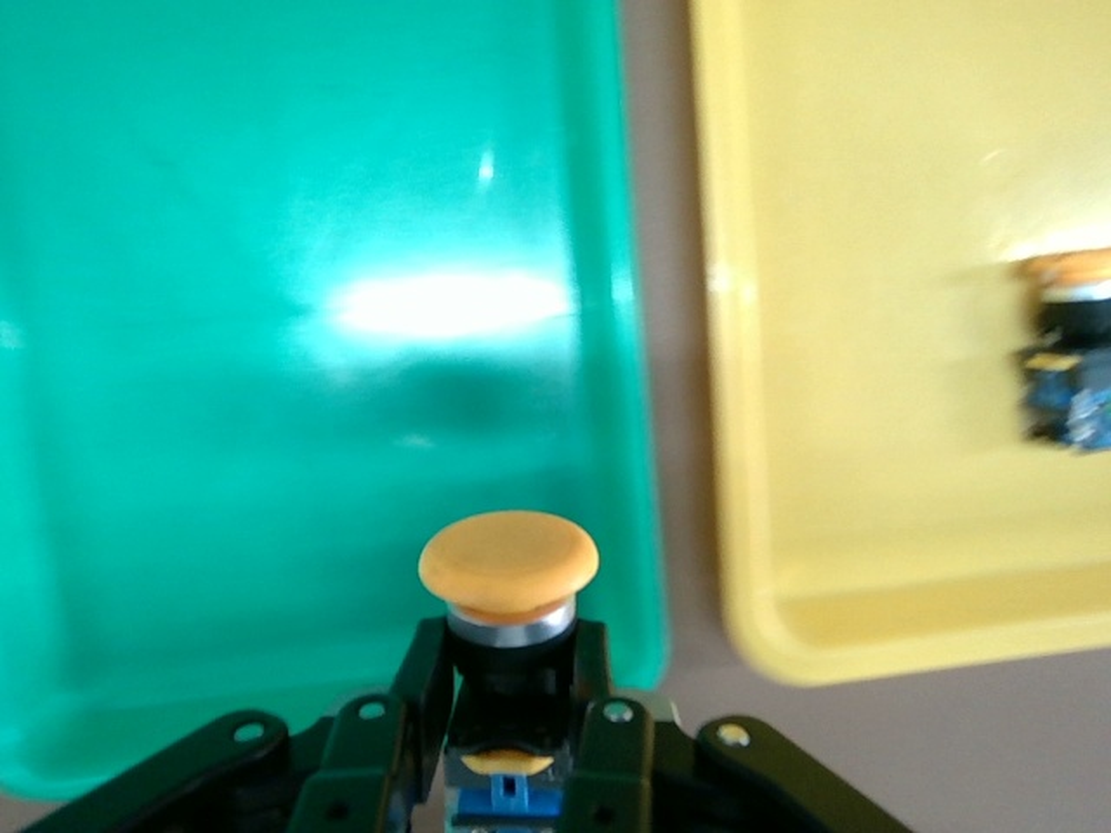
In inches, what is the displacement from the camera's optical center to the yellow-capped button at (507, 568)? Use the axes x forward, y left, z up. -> (5.5, 0.4, -1.2)
